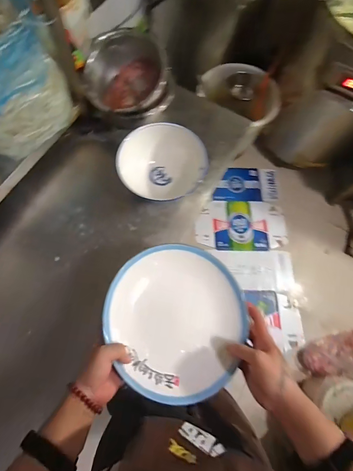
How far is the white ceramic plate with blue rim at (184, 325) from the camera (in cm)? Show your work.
Edge pixels: (175, 244), (175, 406)
Actual size ≈ 27.7 cm
Size in the image = 406 - 244 = 162 px
Focal length ≈ 280 px
Distance = focal length × actual size / size in the image = 280 × 27.7 / 162 = 47.9 cm
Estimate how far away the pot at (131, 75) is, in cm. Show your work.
Edge pixels: (127, 27), (128, 123)
Actual size ≈ 25.7 cm
Size in the image = √((128 - 127)² + (123 - 27)²) = 96 px
Distance = focal length × actual size / size in the image = 280 × 25.7 / 96 = 75.0 cm
